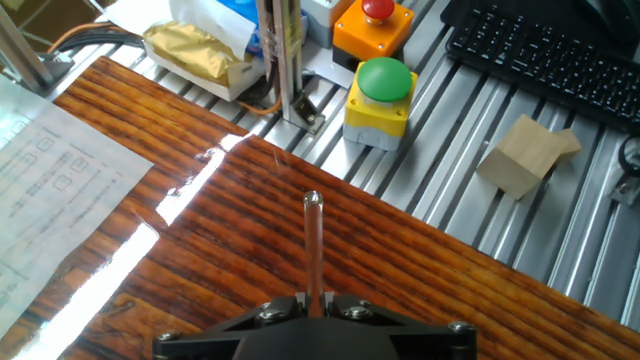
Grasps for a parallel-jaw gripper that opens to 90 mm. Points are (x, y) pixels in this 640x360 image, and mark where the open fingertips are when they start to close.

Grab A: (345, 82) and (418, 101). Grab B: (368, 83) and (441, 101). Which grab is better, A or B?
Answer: A

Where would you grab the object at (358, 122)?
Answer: [[342, 85], [419, 106]]

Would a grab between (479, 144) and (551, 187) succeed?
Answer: Yes

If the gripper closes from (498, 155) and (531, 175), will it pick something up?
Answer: No

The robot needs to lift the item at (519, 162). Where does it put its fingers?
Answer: [[491, 138], [550, 179]]

